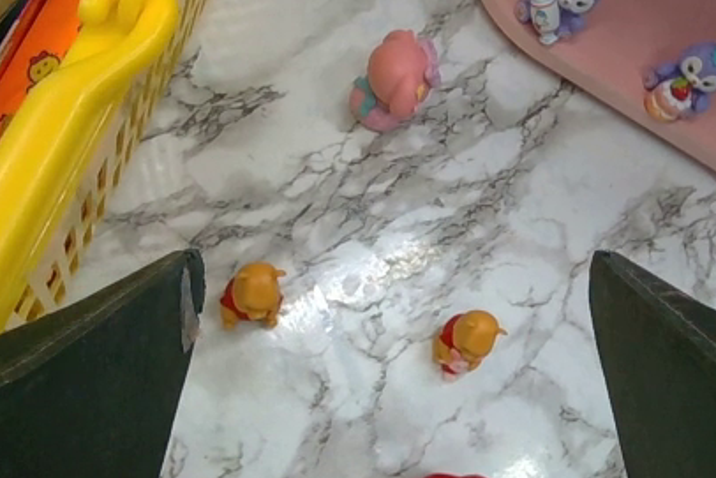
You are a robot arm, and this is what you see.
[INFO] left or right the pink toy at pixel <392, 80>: Left.
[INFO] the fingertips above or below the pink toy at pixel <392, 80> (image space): Below.
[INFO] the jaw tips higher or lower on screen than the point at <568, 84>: Lower.
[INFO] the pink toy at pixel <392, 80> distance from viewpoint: 40.1 centimeters.
